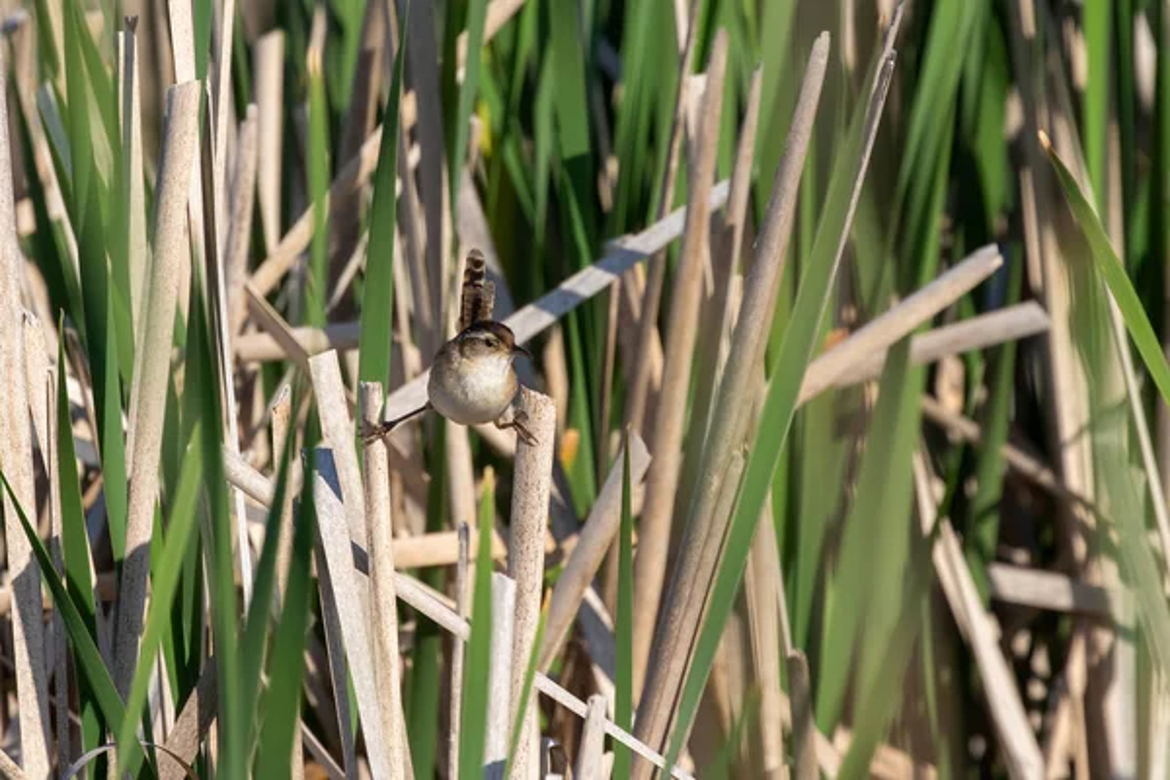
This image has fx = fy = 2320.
Out of the green blade of grass @ (x=784, y=396) and the marsh wren @ (x=474, y=363), the one further from the camera is the marsh wren.
The camera is separated from the broken reed stem @ (x=730, y=408) by 1.25 metres.
A grasp on the marsh wren @ (x=474, y=363) requires a jaw opening of about 0.05 metres.
